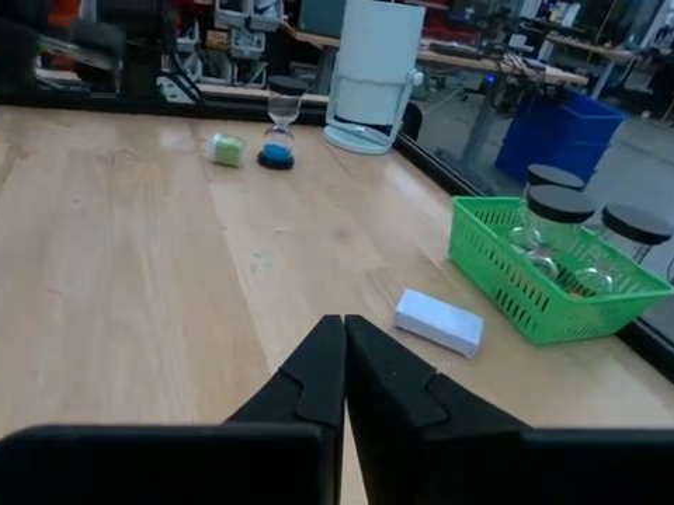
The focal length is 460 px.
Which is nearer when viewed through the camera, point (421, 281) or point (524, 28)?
point (421, 281)

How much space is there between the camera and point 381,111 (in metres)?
0.628

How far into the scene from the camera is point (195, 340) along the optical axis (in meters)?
0.289

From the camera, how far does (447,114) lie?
148.89 inches

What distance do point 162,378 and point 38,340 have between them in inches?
3.17

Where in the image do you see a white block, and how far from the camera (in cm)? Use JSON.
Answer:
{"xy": [438, 321], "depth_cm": 33.5}

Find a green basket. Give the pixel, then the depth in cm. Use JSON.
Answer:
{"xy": [555, 267], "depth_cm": 37.7}

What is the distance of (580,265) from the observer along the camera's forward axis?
388mm

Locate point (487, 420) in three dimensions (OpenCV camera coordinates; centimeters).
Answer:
(1.9, 2.2, 6.0)

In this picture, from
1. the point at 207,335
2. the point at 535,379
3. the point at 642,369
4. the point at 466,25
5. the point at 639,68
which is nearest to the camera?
the point at 207,335

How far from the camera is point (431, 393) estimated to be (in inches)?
2.68

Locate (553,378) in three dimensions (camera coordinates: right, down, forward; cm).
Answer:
(15.3, 9.0, 33.7)

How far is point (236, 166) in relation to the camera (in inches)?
20.68

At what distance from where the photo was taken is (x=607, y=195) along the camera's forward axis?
3.138 metres

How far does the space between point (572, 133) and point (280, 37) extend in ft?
5.667

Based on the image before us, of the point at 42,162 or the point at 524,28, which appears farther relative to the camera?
the point at 524,28

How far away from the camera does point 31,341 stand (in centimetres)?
25.7

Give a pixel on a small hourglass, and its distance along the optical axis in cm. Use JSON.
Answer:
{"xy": [277, 129], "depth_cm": 53.8}

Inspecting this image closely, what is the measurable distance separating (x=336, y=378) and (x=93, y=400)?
0.715ft

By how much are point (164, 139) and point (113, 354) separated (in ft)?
1.186

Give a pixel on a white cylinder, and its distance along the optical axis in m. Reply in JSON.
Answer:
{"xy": [375, 70], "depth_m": 0.596}
